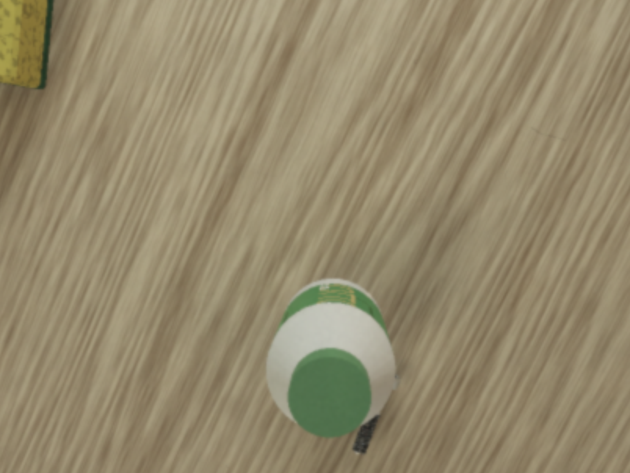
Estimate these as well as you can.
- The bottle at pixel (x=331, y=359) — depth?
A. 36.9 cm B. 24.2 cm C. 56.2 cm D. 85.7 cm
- B
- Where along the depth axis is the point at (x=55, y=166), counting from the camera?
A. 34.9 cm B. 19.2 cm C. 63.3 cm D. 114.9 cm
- A
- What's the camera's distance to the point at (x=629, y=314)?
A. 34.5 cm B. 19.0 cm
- A
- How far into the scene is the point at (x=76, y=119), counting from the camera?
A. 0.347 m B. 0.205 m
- A
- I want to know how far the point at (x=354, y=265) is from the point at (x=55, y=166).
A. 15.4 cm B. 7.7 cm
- A
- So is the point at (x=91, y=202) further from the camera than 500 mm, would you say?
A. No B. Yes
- A
